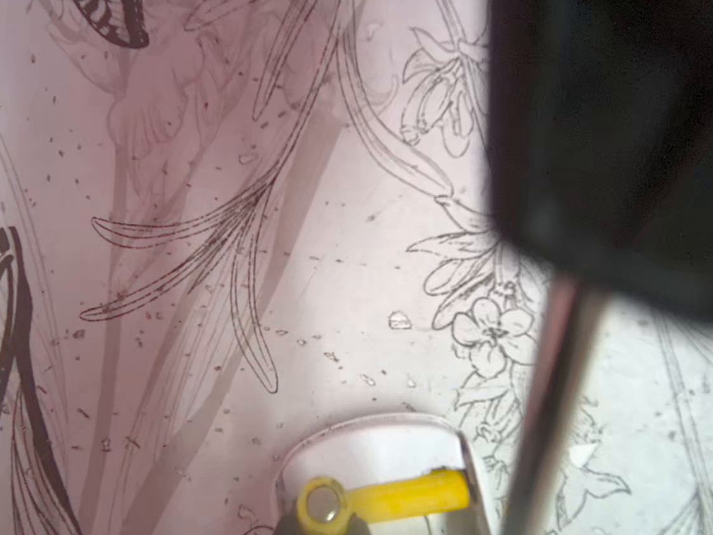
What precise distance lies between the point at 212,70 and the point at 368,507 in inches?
5.38

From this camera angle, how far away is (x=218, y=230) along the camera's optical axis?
0.455 ft

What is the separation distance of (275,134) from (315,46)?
0.099 ft

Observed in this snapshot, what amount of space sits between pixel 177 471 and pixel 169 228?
2.89 inches

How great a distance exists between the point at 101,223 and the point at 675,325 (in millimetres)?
176

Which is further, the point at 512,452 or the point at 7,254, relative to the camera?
the point at 7,254

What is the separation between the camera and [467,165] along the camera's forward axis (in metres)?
0.13

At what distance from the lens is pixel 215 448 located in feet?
0.42

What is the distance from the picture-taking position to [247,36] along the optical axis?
148 millimetres

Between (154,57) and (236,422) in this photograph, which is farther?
(154,57)

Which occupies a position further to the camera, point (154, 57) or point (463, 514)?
point (154, 57)

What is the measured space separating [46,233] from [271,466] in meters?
0.11

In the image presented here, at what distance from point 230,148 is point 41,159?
0.237 feet

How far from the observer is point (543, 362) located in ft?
0.40

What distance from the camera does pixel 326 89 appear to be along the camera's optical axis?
0.467ft

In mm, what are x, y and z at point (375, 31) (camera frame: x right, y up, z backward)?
(5, 70, -144)

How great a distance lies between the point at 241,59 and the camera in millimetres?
147

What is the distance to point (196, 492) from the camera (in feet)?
0.41

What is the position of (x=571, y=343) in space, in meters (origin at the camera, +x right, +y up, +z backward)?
(0.058, -0.020, -0.123)

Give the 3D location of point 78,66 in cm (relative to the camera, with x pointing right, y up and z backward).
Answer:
(-10.2, 6.8, -15.4)

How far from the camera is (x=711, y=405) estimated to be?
11.7 cm
